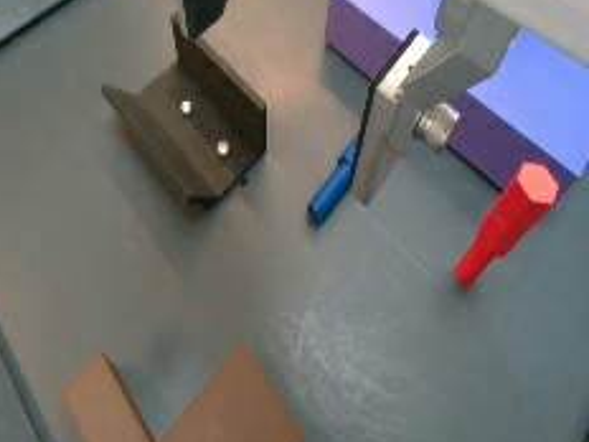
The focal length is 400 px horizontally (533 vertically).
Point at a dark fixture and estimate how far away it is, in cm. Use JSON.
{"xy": [194, 128], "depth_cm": 36.2}
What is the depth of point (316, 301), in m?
0.301
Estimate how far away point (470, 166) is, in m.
0.353
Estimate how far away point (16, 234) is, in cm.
32.5
